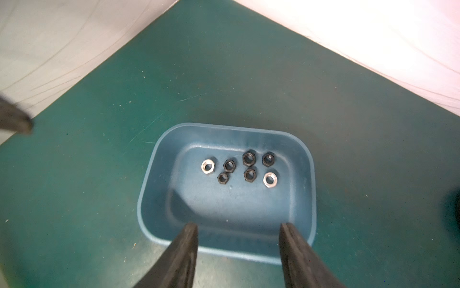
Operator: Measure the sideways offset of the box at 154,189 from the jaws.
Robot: About 12.8cm left, I think.
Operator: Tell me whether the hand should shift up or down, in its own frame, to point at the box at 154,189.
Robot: It's down in the gripper's frame.
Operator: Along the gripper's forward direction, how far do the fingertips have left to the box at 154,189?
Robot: About 13.4cm along the axis.
